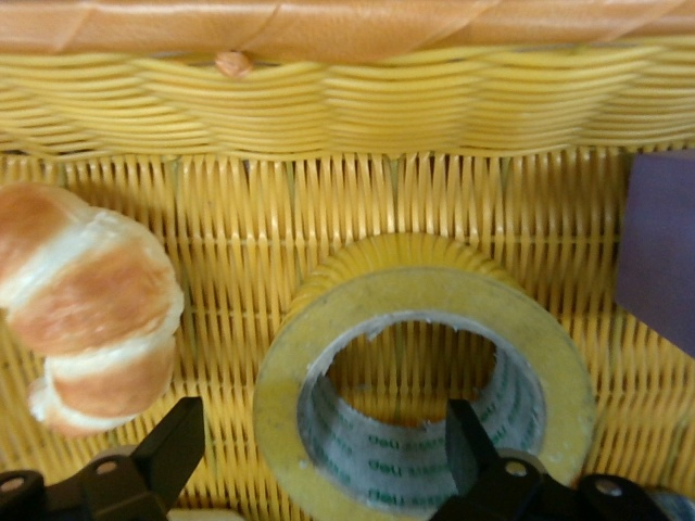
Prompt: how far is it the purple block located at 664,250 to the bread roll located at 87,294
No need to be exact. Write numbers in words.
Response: Eight inches.

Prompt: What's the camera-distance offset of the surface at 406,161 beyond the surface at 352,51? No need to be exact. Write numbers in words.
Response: Two inches.

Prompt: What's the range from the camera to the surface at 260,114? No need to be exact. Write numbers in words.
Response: Five inches.

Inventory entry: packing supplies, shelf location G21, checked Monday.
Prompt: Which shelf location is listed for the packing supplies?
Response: The shelf location is G21.

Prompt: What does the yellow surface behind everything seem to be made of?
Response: It looks like woven wicker or plastic strands.

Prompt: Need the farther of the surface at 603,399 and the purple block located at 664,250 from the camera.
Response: The surface at 603,399.

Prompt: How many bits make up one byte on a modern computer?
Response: One byte is made up of eight bits.

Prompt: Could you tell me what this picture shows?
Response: A black two-fingered gripper is over a yellow woven basket that holds a roll of tape, a striped-looking bread roll and a purple block.

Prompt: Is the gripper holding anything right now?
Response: Nothing that I can see

